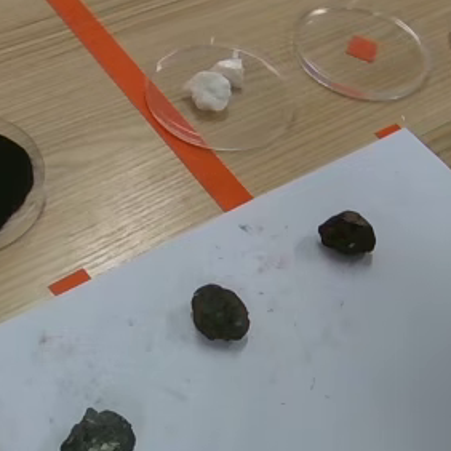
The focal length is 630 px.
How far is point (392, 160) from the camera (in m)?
0.37
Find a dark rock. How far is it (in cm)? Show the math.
Location: (103, 437)
Edge pixels: (69, 436), (133, 436)
Size in pixels = 133 - 69 = 64 px
Real size: about 2.5 cm
Depth = focal length * real size / size in pixels = 630 * 2.5 / 64 = 24.6 cm
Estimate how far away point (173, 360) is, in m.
0.29
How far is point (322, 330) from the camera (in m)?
0.30
